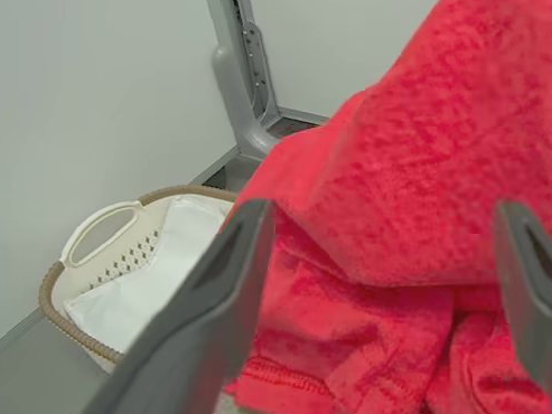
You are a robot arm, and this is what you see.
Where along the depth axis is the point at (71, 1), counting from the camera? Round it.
The distance from the camera to the point at (71, 1) is 63 cm.
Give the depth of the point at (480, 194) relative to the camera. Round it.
Relative to the camera, the point at (480, 194) sits at a depth of 14 cm.
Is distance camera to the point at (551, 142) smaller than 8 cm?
Nope.
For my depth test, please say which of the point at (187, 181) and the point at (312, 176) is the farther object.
From the camera's viewpoint, the farther of the point at (187, 181) and the point at (312, 176) is the point at (187, 181).
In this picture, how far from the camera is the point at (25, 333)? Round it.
From the lens, the point at (25, 333) is about 70 cm away.
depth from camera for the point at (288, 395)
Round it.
The camera is separated from the point at (288, 395) by 21 cm.
